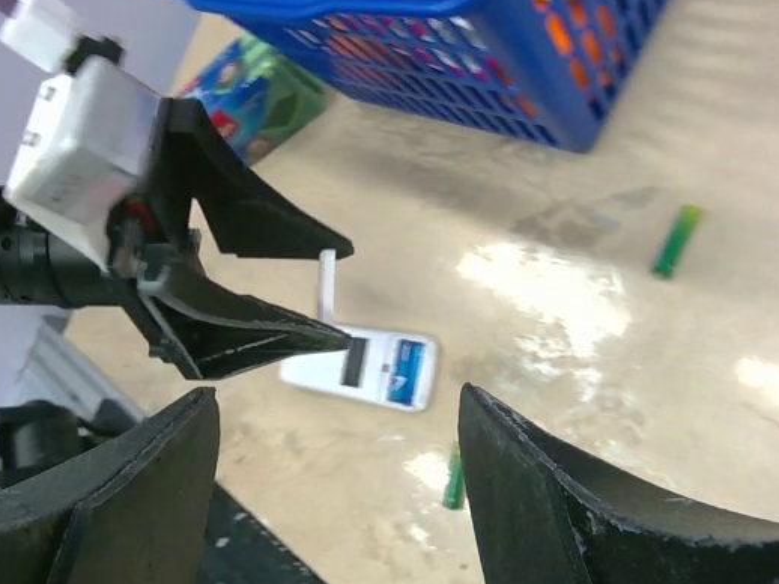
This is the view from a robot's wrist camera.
Operator: is the green battery at pixel (x=685, y=222) on the gripper's right side
(yes/no)
Robot: Yes
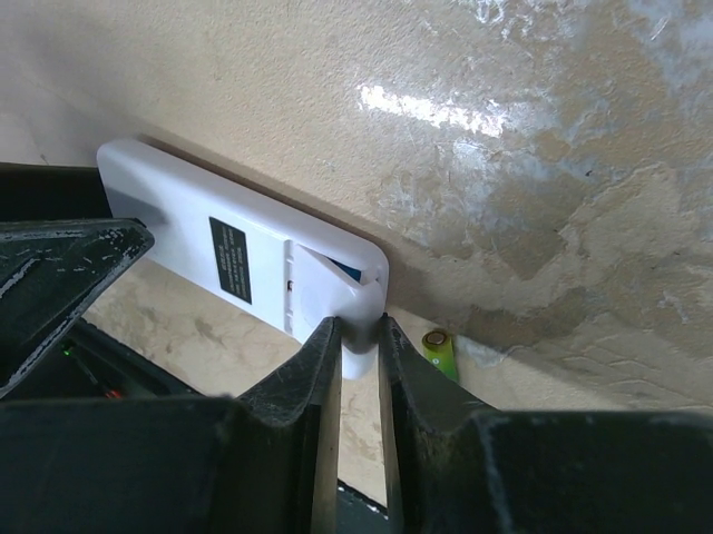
Operator: is the green battery at pixel (x=437, y=342) on the gripper's right side
(yes/no)
Robot: Yes
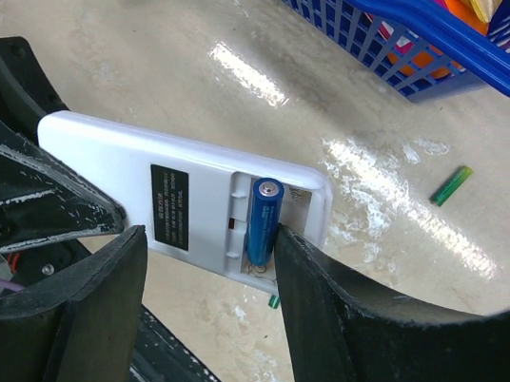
Operator: is the green battery at pixel (x=458, y=178) on the gripper's right side
(yes/no)
Robot: Yes
